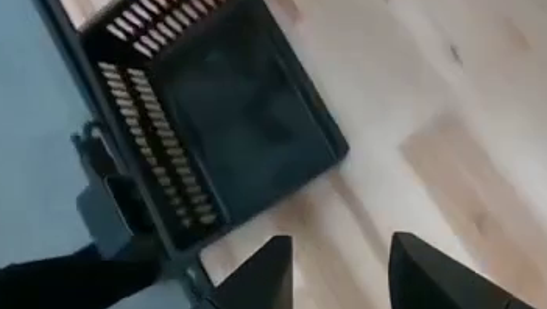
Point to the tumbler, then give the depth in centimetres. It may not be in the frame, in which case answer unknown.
unknown
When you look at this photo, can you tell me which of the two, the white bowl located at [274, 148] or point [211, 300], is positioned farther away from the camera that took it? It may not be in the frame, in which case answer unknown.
unknown
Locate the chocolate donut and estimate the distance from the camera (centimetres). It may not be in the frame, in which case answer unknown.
unknown
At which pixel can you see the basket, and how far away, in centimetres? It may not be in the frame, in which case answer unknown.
[218, 120], 34.1 cm
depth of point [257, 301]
~7.2 cm
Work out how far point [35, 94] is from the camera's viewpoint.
~170.1 cm
